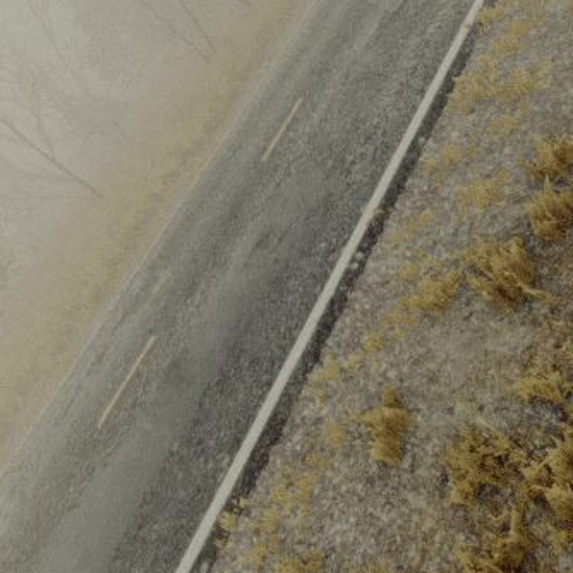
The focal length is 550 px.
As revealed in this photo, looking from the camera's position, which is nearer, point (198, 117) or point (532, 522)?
point (532, 522)

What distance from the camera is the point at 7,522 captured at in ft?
30.3

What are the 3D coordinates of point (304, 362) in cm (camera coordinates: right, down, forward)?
(19, 74, 579)

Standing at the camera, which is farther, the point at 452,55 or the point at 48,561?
the point at 48,561

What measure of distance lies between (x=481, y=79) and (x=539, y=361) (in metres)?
3.96

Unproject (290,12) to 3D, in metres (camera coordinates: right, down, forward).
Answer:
(0.14, -8.55, 16.10)

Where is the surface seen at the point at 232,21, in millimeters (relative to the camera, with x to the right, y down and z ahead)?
(-2405, -11872, 23160)

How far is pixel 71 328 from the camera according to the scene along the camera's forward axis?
14.2 metres

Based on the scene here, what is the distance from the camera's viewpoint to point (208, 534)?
548cm

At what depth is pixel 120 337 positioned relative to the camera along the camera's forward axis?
33.3ft

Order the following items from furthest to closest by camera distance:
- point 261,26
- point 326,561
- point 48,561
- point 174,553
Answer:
point 261,26 > point 48,561 > point 174,553 > point 326,561

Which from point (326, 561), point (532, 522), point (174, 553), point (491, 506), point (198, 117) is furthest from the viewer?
point (198, 117)

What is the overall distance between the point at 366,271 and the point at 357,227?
64 cm

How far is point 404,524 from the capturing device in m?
4.10

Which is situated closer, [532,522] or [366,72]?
[532,522]

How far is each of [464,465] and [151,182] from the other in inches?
542

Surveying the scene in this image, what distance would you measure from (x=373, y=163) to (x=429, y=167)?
101cm

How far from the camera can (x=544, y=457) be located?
352cm

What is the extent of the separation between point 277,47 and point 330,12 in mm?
2878

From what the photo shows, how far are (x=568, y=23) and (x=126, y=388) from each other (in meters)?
7.58

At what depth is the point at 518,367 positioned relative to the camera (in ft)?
13.1

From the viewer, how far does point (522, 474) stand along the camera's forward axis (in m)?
3.50

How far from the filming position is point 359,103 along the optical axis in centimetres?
790
